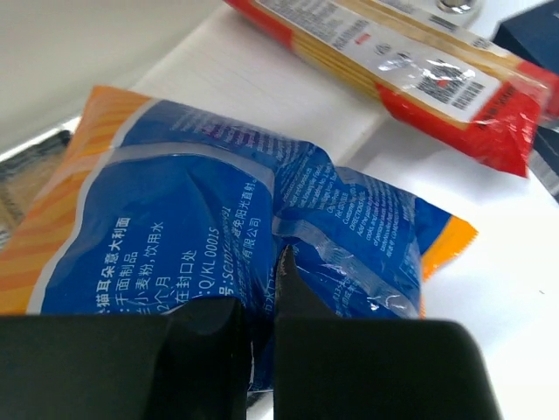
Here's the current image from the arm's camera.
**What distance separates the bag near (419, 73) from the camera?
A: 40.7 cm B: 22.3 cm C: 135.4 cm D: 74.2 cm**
B

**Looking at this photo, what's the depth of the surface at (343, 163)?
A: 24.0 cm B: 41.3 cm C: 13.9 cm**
A

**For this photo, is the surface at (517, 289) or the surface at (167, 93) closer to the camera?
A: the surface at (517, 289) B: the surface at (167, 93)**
A

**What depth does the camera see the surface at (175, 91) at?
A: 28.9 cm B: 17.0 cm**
A

